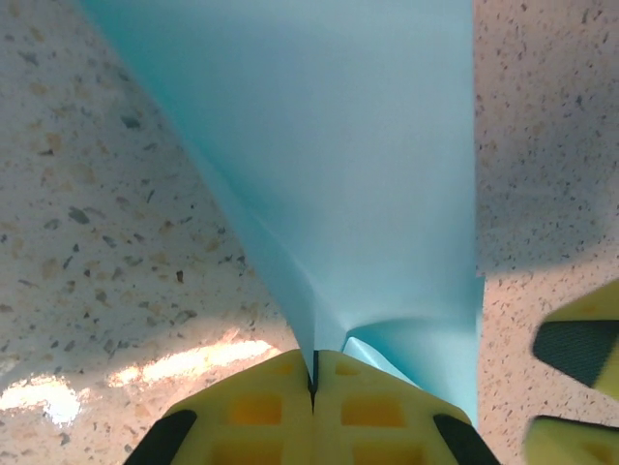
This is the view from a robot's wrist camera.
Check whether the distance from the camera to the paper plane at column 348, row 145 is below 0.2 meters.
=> yes
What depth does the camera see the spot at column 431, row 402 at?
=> about 0.065 meters
